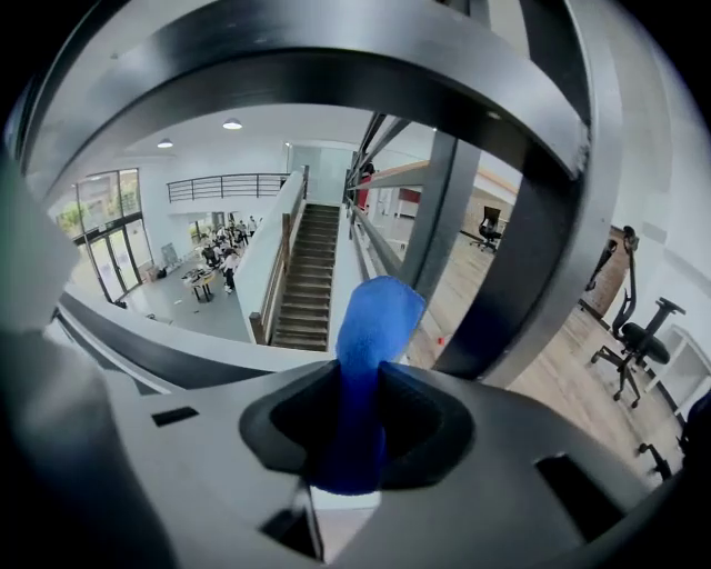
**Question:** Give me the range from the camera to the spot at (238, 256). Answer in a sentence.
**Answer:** Measured from the camera, the spot at (238, 256) is 201.8 inches away.

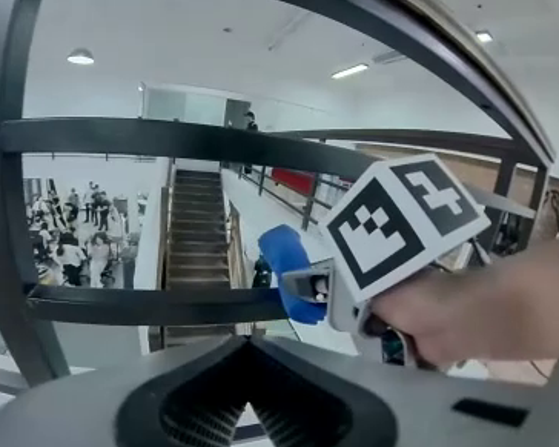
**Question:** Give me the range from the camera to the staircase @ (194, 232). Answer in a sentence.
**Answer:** Measured from the camera, the staircase @ (194, 232) is 182.8 inches away.

